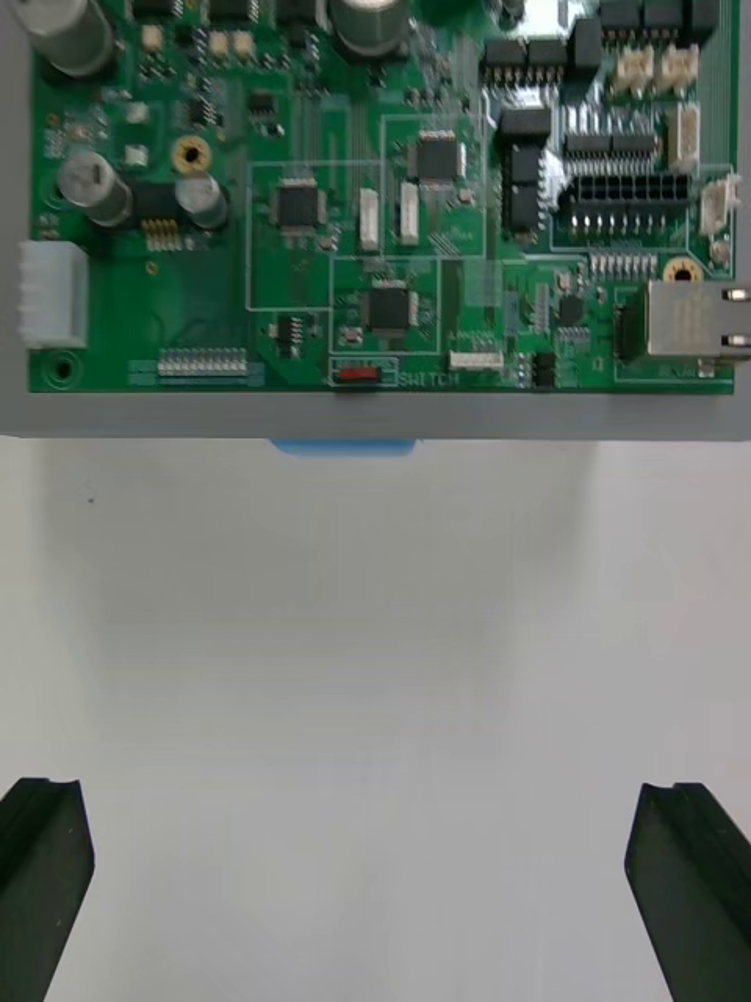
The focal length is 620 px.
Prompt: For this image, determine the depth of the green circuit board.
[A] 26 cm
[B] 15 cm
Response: [B] 15 cm

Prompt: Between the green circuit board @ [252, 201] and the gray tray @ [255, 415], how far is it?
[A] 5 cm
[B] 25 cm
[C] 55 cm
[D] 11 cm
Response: [A] 5 cm

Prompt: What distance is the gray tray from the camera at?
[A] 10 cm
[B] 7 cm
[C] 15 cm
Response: [C] 15 cm

